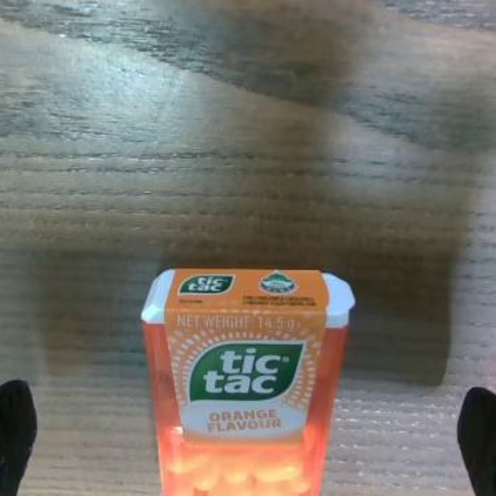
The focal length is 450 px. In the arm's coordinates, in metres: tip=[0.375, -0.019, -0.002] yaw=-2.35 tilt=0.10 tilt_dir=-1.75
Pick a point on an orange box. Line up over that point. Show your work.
Orange box: at (244, 328)
Where the gripper would land: (238, 414)
Gap right in the picture ~ 0.002 m
Gap up in the picture ~ 0.025 m
Picture right, in the arm's axes = (cos(yaw), sin(yaw)) = (cos(-2.35), sin(-2.35)) = (-0.703, -0.711)
Picture up, in the arm's axes = (-sin(yaw), cos(yaw)) = (0.711, -0.703)
Move = gap right * picture right + gap up * picture up = 0.002 * (-0.703, -0.711) + 0.025 * (0.711, -0.703) = (0.016, -0.019) m
New position = tip + move = (0.375, -0.019) + (0.016, -0.019) = (0.391, -0.038) m
Distance to move = sqrt(0.016**2 + (-0.019)**2) = 0.025 m
Lined up before moving (within 0.02 m)? 0.025 >= 0.02, so no
